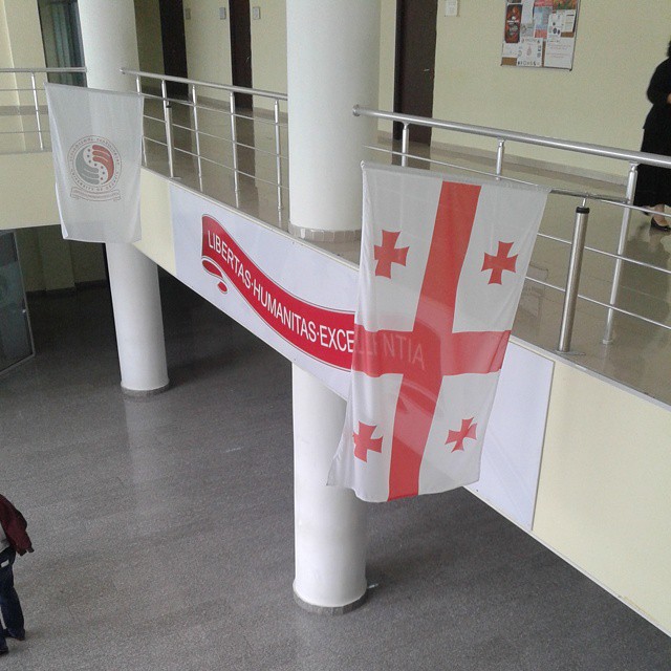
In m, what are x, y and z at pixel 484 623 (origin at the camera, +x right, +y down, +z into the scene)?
(0.89, 1.71, 4.50)

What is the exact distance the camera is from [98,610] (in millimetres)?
4582

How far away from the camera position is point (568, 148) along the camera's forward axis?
2156 millimetres

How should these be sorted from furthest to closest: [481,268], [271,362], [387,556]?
[271,362]
[387,556]
[481,268]

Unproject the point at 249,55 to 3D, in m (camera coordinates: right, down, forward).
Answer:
(-1.09, -3.52, 9.50)

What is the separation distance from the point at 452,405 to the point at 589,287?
43.6 inches

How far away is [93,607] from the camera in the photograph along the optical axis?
461 centimetres

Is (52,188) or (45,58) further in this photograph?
(45,58)

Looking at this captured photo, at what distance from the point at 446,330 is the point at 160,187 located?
3.36 m

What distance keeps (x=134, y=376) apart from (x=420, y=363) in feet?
18.8

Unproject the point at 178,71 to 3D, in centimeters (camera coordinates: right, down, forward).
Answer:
(-239, -402, 1154)

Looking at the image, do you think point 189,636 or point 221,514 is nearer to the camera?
point 189,636

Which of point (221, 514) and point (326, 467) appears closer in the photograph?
point (326, 467)

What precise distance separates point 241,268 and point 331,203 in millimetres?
887

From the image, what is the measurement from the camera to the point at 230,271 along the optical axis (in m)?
4.22

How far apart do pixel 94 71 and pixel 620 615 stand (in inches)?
212

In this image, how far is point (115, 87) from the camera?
5.98m

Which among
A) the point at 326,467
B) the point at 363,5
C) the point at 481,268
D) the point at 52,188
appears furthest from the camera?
the point at 52,188

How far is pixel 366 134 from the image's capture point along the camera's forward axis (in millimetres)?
3287

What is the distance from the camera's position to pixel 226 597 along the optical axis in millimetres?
4703

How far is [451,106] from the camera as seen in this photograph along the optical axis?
259 inches

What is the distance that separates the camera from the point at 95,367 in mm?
8258

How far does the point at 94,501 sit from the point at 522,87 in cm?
458
